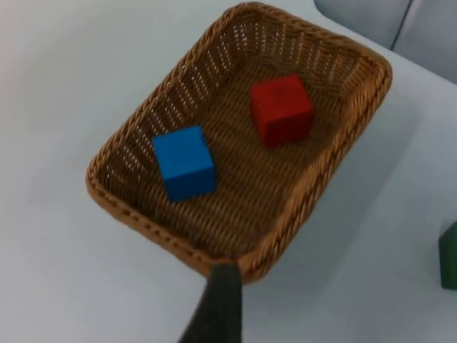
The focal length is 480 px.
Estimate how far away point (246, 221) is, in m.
0.467
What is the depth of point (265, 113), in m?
0.465
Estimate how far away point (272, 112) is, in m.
0.465
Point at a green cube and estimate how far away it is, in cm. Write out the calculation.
Pixel: (449, 257)
Edges: (447, 227), (447, 289)
Size in pixels = 289 − 227 = 62 px
Real size ≈ 5.5 cm
Distance from the camera = focal length × real size ÷ size in pixels = 480 × 5.5 ÷ 62 = 42.6 cm
